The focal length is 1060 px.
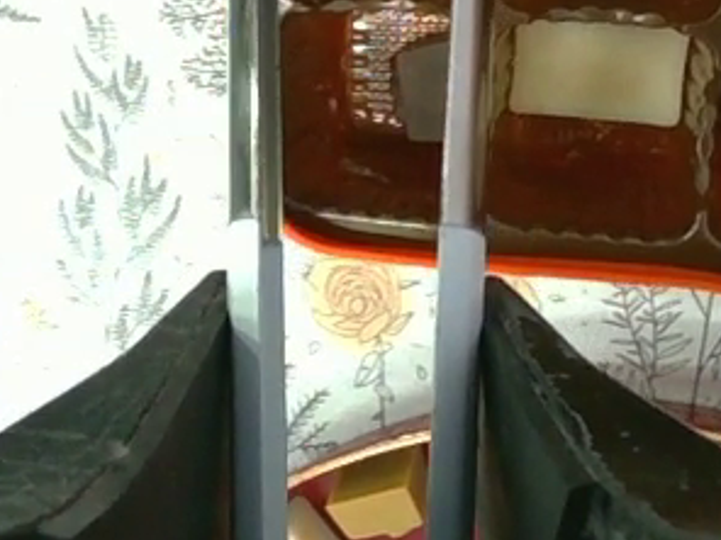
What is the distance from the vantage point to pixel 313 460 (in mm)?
281

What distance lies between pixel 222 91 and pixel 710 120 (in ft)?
0.400

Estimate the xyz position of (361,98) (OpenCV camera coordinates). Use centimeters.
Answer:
(0.0, -3.7, 22.5)

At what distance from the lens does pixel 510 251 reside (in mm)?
205

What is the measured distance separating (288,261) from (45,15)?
0.090 meters

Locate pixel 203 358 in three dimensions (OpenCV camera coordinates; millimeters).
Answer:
(-16, 9, 110)

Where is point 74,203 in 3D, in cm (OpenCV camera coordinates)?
(-7.9, -1.9, 28.9)

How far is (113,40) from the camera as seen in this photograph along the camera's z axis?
268 millimetres

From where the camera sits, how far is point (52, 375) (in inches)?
12.33

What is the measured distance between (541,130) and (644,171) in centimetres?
2.3

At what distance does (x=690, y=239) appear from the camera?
201mm

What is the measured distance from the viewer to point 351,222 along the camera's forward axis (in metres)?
0.209

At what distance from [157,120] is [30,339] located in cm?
8.2

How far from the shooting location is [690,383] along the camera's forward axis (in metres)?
0.268

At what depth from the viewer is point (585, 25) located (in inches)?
8.46

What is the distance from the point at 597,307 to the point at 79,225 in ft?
0.463

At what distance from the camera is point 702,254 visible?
0.653 ft
